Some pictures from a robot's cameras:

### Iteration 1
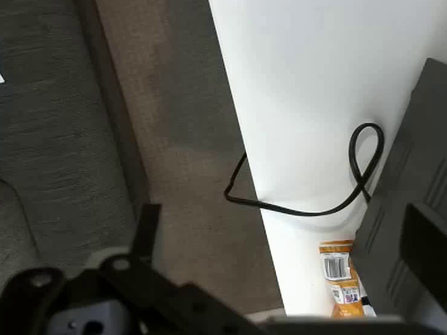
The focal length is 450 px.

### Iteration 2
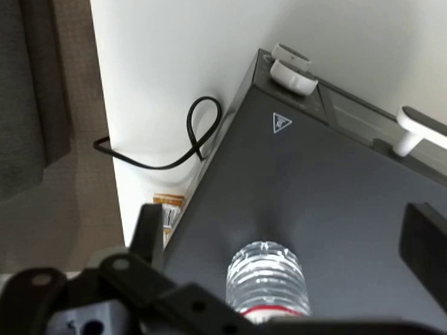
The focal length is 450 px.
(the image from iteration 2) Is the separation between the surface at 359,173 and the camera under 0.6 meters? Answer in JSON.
{"value": true}
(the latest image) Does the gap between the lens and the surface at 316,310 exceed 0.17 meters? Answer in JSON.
{"value": true}
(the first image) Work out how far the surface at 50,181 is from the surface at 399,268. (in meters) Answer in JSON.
{"value_m": 0.708}
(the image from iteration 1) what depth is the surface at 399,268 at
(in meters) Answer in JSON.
{"value_m": 0.379}
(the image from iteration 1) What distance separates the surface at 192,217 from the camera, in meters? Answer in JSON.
{"value_m": 1.390}
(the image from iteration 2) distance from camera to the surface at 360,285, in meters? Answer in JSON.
{"value_m": 0.400}
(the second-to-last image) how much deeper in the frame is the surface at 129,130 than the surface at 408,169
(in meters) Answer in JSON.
{"value_m": 0.836}
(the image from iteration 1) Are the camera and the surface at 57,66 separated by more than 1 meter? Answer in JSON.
{"value": false}
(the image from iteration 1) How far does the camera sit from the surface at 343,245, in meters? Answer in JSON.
{"value_m": 0.521}
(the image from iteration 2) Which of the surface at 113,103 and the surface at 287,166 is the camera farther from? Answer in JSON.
{"value": "surface at 113,103"}
